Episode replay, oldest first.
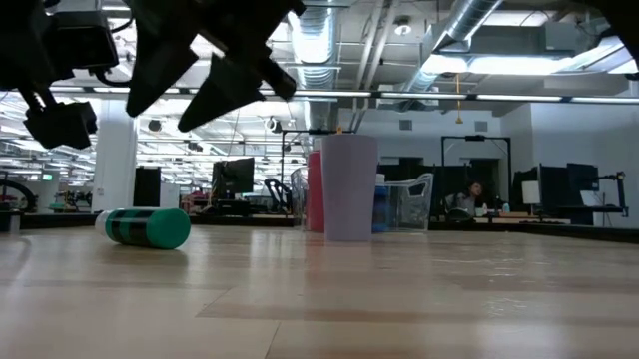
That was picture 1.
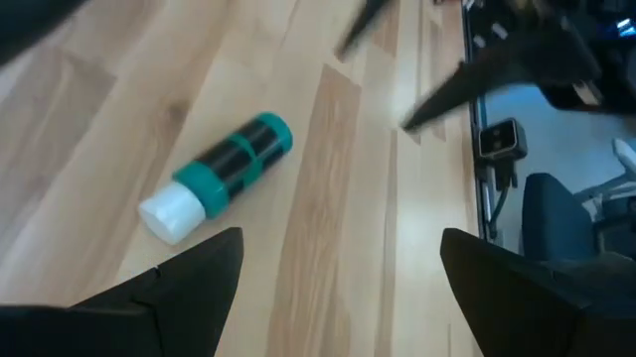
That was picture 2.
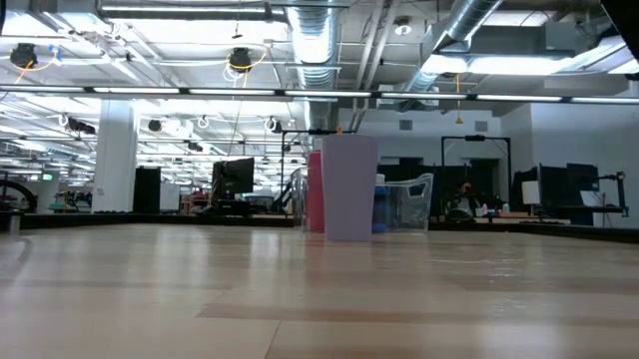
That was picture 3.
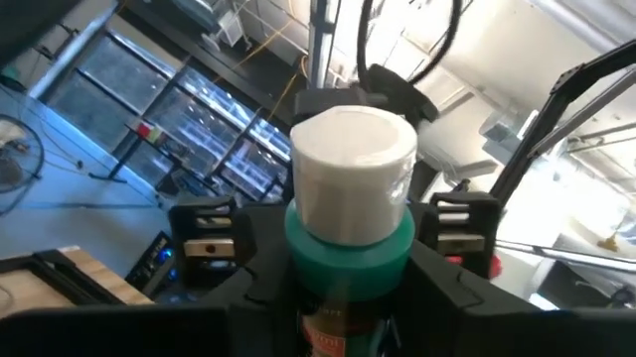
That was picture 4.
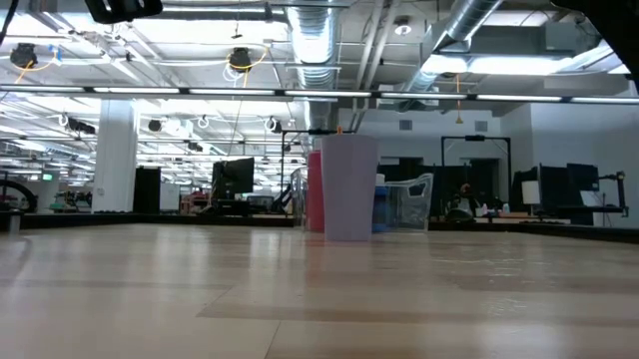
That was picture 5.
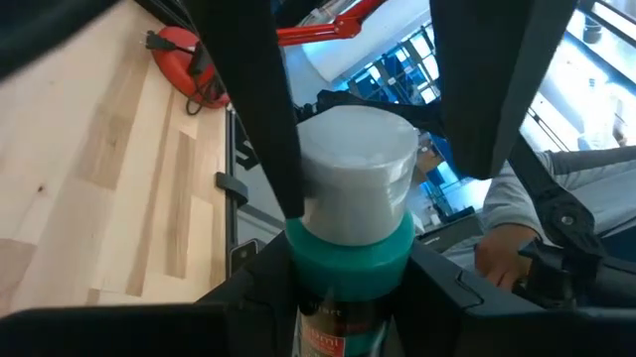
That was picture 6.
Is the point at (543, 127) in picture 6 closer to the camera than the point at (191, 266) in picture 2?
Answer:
no
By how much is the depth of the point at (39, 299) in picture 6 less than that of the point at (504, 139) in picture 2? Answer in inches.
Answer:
5.8
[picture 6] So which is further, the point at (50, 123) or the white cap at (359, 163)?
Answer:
point at (50, 123)
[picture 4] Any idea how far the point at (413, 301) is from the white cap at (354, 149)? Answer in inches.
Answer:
1.6
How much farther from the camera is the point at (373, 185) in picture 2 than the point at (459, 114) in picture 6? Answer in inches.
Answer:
8.4
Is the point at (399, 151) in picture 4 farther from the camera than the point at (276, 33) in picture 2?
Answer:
no
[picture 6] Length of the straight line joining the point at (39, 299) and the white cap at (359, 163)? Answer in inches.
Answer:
11.3
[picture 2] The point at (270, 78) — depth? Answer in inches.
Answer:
10.3
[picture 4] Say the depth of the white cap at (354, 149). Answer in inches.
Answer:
2.7
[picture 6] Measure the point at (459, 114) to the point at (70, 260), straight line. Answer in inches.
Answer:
12.3
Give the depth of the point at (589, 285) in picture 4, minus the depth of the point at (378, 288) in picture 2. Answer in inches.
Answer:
158.1
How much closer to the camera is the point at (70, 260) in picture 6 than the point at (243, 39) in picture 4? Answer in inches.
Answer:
187.9
